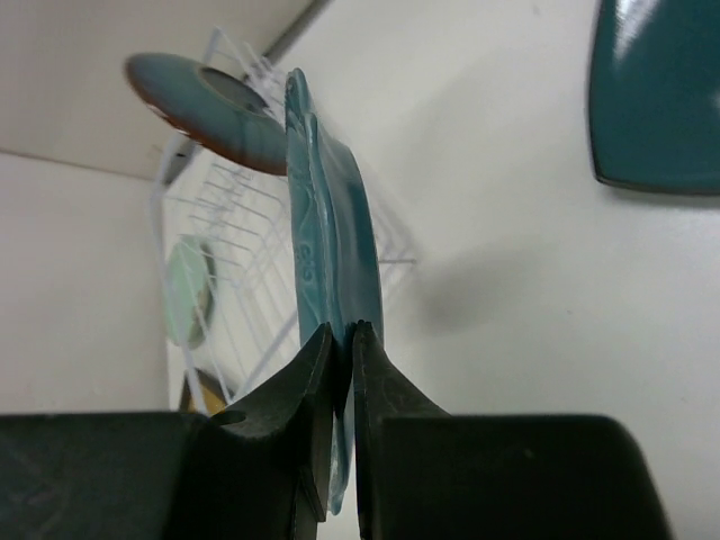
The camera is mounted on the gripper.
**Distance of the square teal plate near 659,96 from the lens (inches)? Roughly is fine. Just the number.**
11

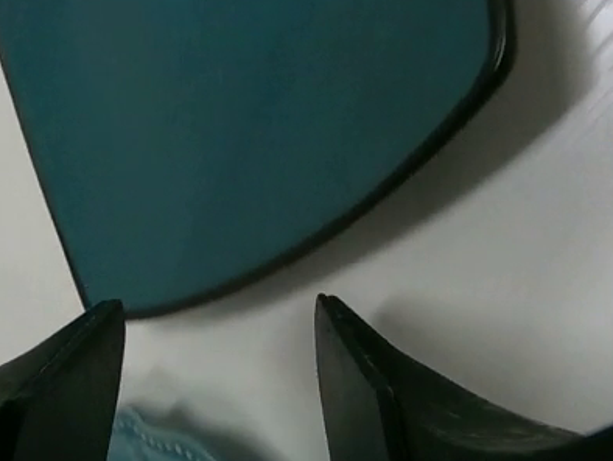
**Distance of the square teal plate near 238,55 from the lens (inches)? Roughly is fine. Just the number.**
7

